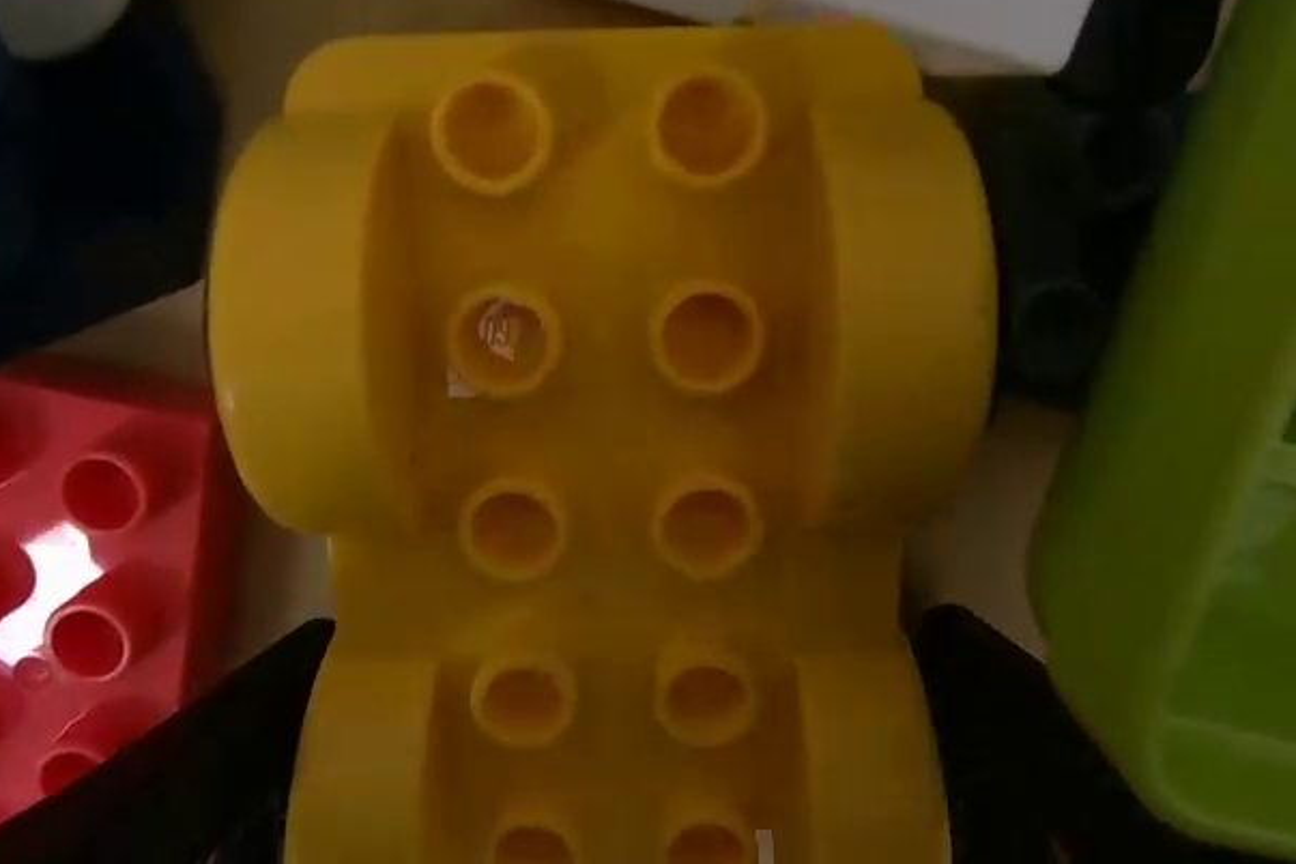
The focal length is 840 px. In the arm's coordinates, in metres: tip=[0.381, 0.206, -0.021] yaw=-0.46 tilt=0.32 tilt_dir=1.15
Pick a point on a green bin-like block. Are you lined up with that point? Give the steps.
Green bin-like block: at (1168, 540)
Where the gripper would land: (635, 660)
Gap right in the image: about 0.030 m
Gap up in the image: about 0.030 m
Image right, in the arm's axes = (cos(yaw), sin(yaw)) = (cos(-0.46), sin(-0.46)) = (0.896, -0.444)
Image up, in the arm's axes = (-sin(yaw), cos(yaw)) = (0.444, 0.896)
Move = gap right * image right + gap up * image up = 0.030 * (0.896, -0.444) + 0.030 * (0.444, 0.896) = (0.040, 0.014) m
Target = tip + move = (0.381, 0.206) + (0.040, 0.014) = (0.421, 0.220) m
Distance to move = sqrt(0.040^2 + 0.014^2) = 0.042 m
Lined up (within 0.02 m)? 0.042 >= 0.02, so no
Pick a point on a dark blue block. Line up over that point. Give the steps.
Dark blue block: at (69, 170)
Where the gripper would land: (635, 660)
Gap right in the image: about -0.046 m
Gap up in the image: about 0.053 m
Image right, in the arm's axes = (cos(yaw), sin(yaw)) = (cos(-0.46), sin(-0.46)) = (0.896, -0.444)
Image up, in the arm's axes = (-sin(yaw), cos(yaw)) = (0.444, 0.896)
Move = gap right * image right + gap up * image up = -0.046 * (0.896, -0.444) + 0.053 * (0.444, 0.896) = (-0.018, 0.068) m
Target = tip + move = (0.381, 0.206) + (-0.018, 0.068) = (0.363, 0.274) m
Distance to move = sqrt((-0.018)^2 + 0.068^2) = 0.070 m
Already lined up (within 0.02 m)? 0.070 >= 0.02, so no
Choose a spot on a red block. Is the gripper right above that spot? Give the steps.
Red block: at (84, 499)
Where the gripper would land: (635, 660)
Gap right in the image: about -0.055 m
Gap up in the image: about 0.022 m
Image right, in the arm's axes = (cos(yaw), sin(yaw)) = (cos(-0.46), sin(-0.46)) = (0.896, -0.444)
Image up, in the arm's axes = (-sin(yaw), cos(yaw)) = (0.444, 0.896)
Move = gap right * image right + gap up * image up = -0.055 * (0.896, -0.444) + 0.022 * (0.444, 0.896) = (-0.040, 0.044) m
Target = tip + move = (0.381, 0.206) + (-0.040, 0.044) = (0.341, 0.250) m
Distance to move = sqrt((-0.040)^2 + 0.044^2) = 0.059 m
Lined up (within 0.02 m)? 0.059 >= 0.02, so no
